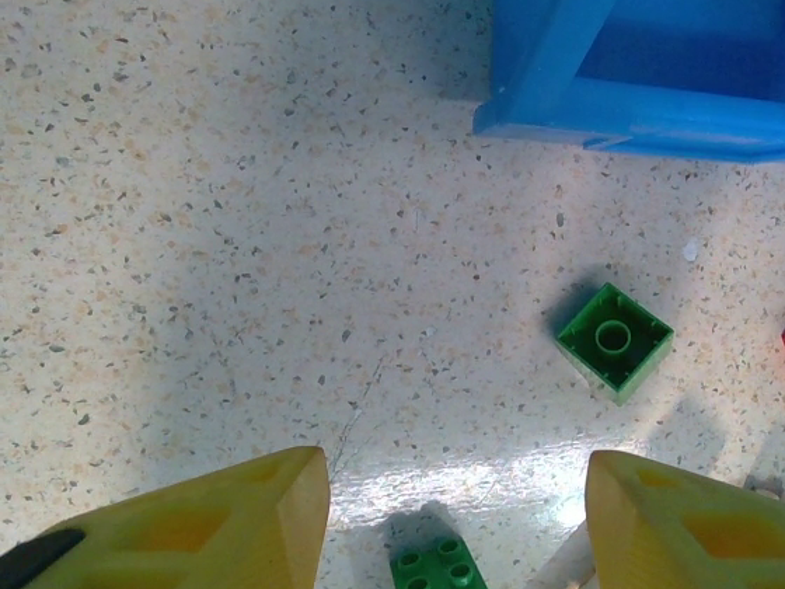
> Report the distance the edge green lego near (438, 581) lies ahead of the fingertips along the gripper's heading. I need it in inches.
2.3
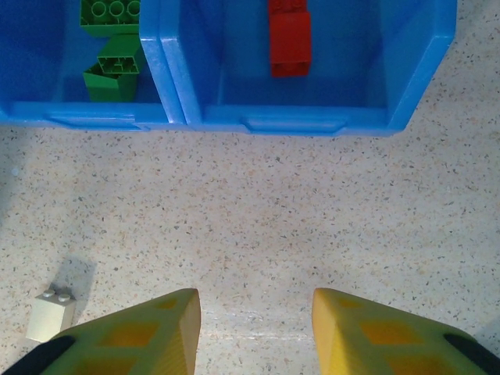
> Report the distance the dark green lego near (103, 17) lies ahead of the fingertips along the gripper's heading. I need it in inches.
9.0
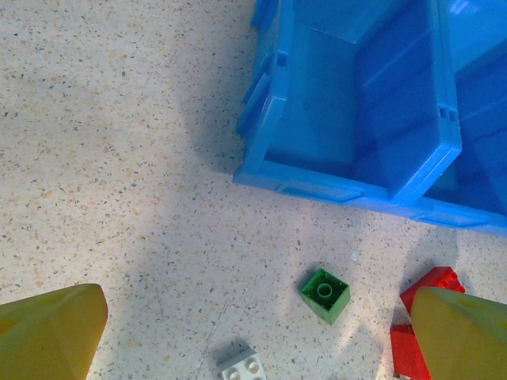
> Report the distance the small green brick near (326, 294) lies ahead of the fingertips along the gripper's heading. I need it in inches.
5.5
